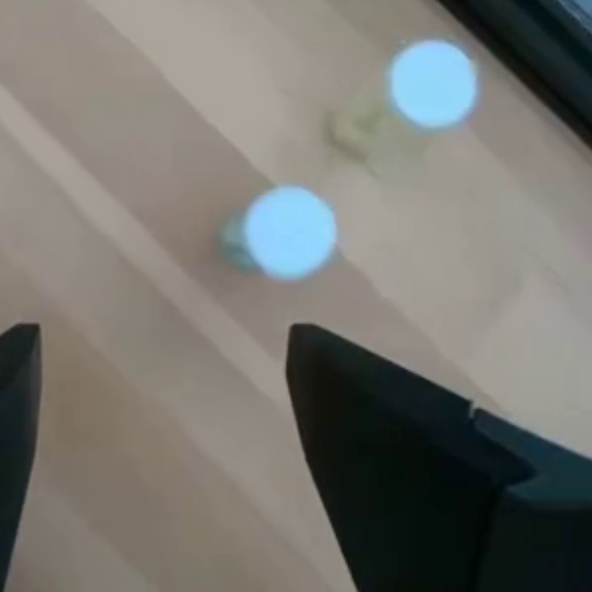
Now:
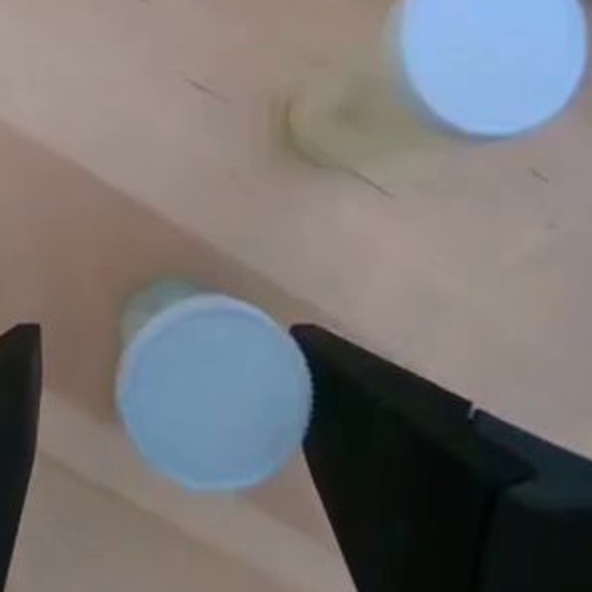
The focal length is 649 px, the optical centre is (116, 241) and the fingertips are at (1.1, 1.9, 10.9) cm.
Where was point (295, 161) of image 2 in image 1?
[335, 152]
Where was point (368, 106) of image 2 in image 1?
[376, 125]
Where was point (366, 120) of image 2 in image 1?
[376, 126]
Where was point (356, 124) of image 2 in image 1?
[370, 130]
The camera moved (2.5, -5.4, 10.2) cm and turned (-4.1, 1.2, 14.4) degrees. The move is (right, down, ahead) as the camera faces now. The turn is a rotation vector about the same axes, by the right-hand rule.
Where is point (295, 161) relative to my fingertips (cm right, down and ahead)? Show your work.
Match in image 1: (335, 152)
Lens distortion: small
Without the rotation = (335, 152) rotated by (4.1, -1.2, -14.4) degrees = (288, 55)
Shift in y = 55 - 161 = -106 px
Pixels from centre = 55 - 241 = -186 px
Depth = (focal length · move down - pixels from centre · move ahead) / shift = (649 · (-5.4) - (-186) · 10.2) / (-106) = (-3504.6 - (-1897.2)) / (-106) = -1607.4 / (-106) = 15.2 cm
Right of the camera = (x - centre x) · depth / focal length = (295 - 116) · 15.2 / 649 = 4.2 cm
Down from the camera = (y - centre y) · depth / focal length = (161 - 241) · 15.2 / 649 = -1.9 cm
Offset = (right, down, depth) - fingertips = (4.2, -1.9, 15.2) - (1.1, 1.9, 10.9) = (3.1, -3.8, 4.3) cm
Between the fingers? no
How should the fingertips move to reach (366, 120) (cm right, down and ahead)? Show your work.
Match in image 1: (376, 126)
Lens distortion: small
Without the rotation = (376, 126) rotated by (4.1, -1.2, -14.4) degrees = (322, 18)
Shift in y = 18 - 120 = -102 px
Pixels from centre = 18 - 241 = -223 px
Depth = (focal length · move down - pixels from centre · move ahead) / shift = (649 · (-5.4) - (-223) · 10.2) / (-102) = (-3504.6 - (-2274.6)) / (-102) = -1230 / (-102) = 12.1 cm
Right of the camera = (x - centre x) · depth / focal length = (366 - 116) · 12.1 / 649 = 4.7 cm
Down from the camera = (y - centre y) · depth / focal length = (120 - 241) · 12.1 / 649 = -2.3 cm
Offset = (right, down, depth) - fingertips = (4.7, -2.3, 12.1) - (1.1, 1.9, 10.9) = (3.6, -4.2, 1.2) cm
Between the fingers? no
